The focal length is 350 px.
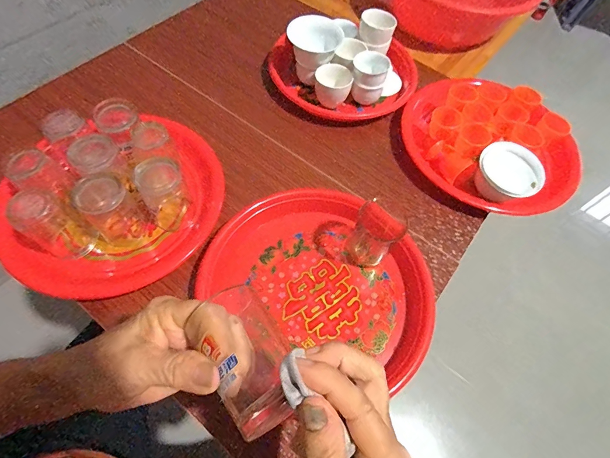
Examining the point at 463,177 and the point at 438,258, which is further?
the point at 463,177

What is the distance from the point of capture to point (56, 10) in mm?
664

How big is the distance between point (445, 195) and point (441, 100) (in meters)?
0.146

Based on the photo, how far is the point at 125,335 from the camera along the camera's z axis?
0.219m

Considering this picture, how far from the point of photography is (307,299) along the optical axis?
39.9 cm

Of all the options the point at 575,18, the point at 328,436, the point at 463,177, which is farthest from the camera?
the point at 575,18

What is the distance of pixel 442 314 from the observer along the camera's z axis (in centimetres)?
121.7

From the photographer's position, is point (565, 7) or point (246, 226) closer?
point (246, 226)

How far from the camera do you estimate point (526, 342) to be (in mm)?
1005

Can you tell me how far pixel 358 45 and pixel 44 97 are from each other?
503 mm

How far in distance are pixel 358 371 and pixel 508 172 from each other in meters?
0.373

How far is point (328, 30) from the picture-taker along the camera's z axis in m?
0.548

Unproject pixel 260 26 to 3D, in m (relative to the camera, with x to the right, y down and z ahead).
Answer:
(-0.084, -0.375, 0.640)

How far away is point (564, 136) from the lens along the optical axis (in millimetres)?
493

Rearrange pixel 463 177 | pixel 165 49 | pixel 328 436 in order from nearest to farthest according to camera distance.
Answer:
pixel 328 436, pixel 463 177, pixel 165 49

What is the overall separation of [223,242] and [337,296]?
0.484ft

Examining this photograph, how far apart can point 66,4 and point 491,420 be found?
1393mm

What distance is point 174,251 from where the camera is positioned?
1.361 feet

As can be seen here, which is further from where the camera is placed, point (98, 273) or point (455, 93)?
point (455, 93)

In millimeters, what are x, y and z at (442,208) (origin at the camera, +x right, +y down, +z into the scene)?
(193, -28, 485)

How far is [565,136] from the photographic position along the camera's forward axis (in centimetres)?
49.3

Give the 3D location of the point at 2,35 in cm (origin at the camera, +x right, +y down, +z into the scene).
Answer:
(-53.4, -34.0, 60.8)

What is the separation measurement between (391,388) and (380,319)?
77mm
